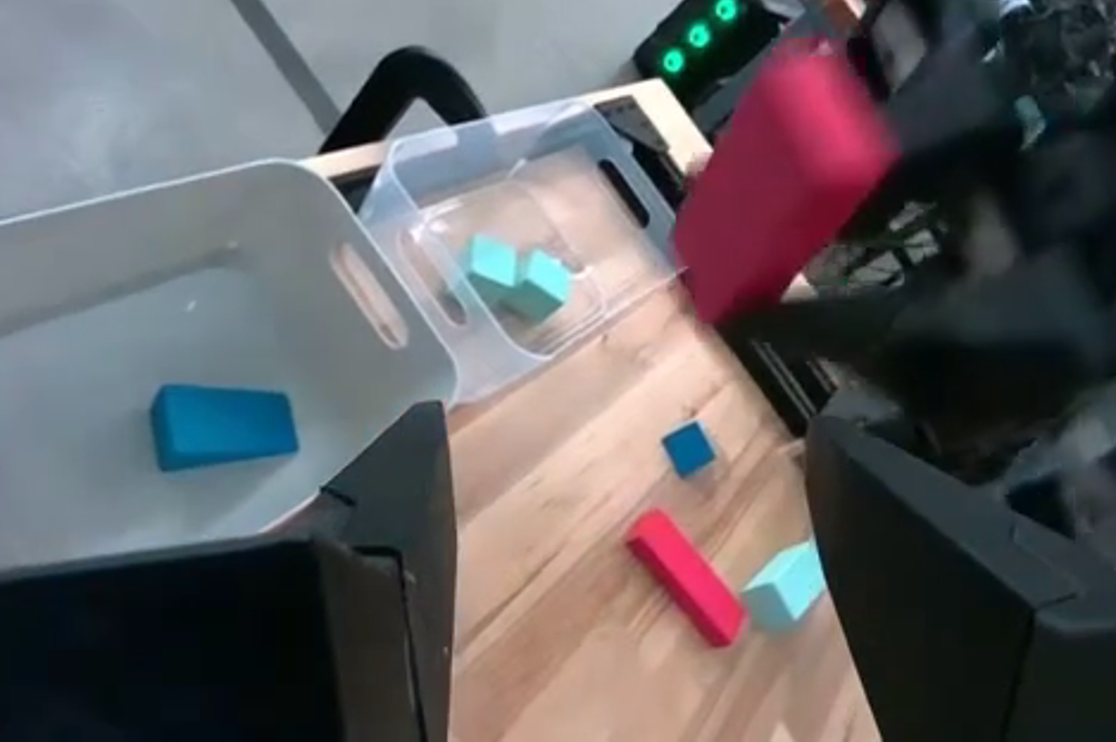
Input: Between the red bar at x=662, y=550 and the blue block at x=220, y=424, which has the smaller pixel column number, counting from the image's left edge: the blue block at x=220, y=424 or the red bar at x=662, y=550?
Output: The blue block.
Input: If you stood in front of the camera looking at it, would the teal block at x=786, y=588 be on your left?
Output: Yes.
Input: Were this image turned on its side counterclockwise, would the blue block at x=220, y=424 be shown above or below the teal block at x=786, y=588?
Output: Below.
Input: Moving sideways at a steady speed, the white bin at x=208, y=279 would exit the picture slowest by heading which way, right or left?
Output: Right.
